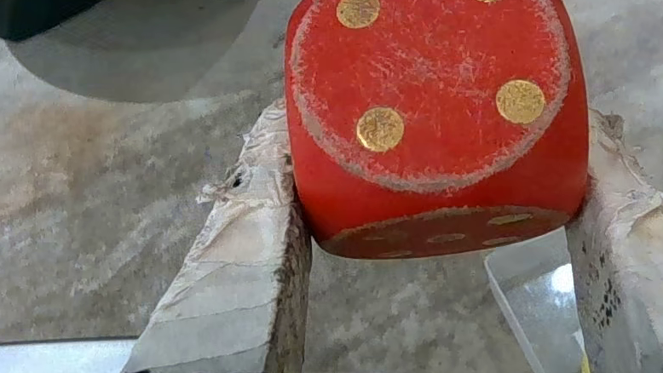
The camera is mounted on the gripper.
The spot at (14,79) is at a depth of 116cm.
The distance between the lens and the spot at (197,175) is 93cm.
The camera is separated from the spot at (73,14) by 124cm.
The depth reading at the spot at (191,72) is 107cm.
